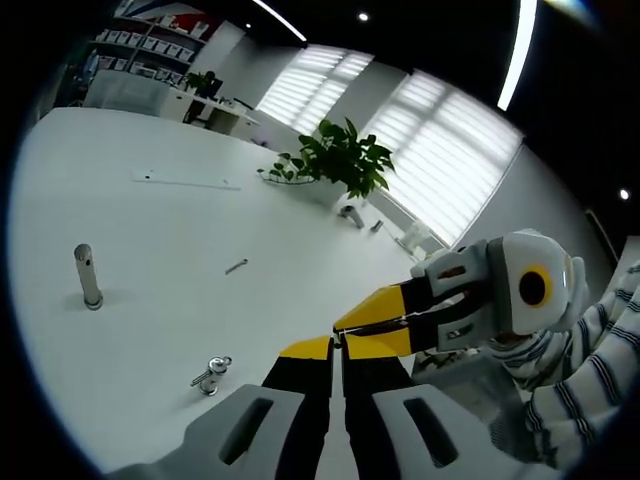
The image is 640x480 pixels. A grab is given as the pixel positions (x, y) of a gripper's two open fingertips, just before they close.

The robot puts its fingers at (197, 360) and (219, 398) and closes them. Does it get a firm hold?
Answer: Yes

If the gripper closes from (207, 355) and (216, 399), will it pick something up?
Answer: Yes

